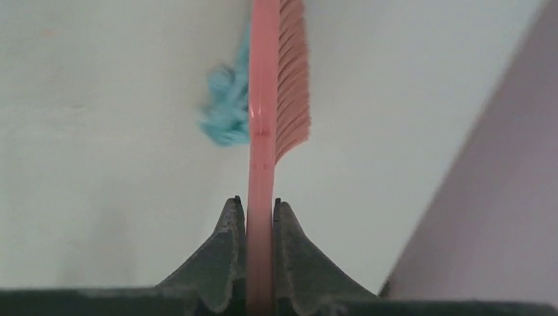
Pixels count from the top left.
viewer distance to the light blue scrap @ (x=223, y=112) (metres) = 0.266
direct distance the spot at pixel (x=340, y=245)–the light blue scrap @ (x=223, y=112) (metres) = 0.172
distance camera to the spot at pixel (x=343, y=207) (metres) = 0.342
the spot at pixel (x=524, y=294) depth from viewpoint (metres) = 0.321
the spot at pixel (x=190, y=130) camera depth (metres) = 0.267
